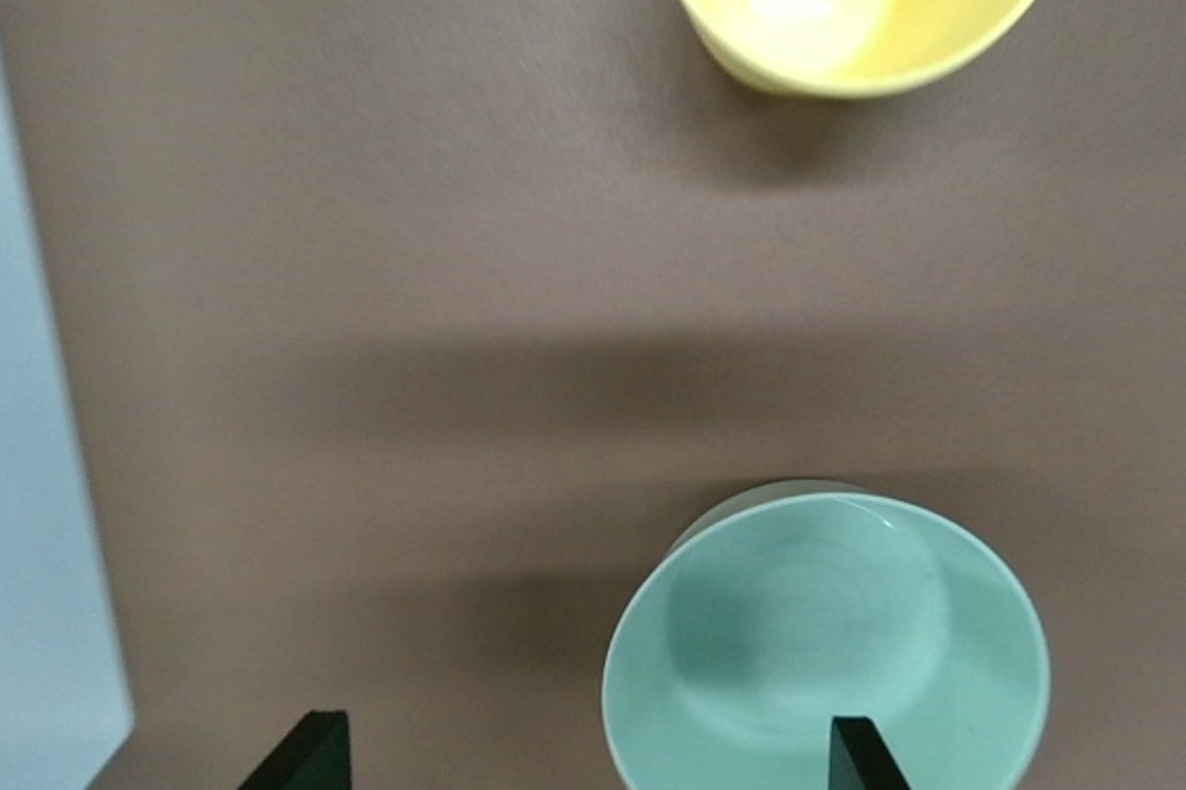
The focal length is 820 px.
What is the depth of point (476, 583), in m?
0.261
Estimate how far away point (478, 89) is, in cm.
22.0
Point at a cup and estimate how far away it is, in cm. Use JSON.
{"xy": [814, 602], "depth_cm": 26.1}
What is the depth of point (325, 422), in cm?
24.7
